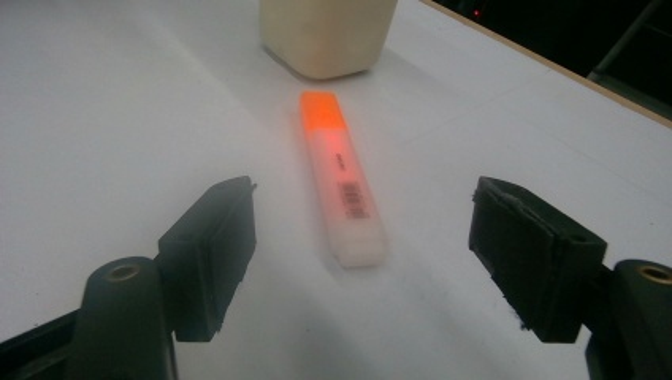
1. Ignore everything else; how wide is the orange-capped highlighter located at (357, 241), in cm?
2.4 cm
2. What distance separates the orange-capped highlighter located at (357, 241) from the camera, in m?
0.145 m
